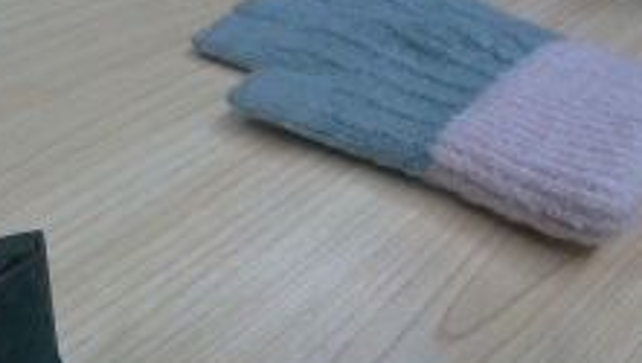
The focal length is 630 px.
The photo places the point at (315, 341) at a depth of 5.6 in.
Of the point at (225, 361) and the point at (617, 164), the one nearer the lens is the point at (225, 361).
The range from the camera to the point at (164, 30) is 9.7 in.
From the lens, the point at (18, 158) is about 7.4 in away.
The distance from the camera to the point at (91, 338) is 5.6 in.
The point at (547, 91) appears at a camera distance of 7.4 in.
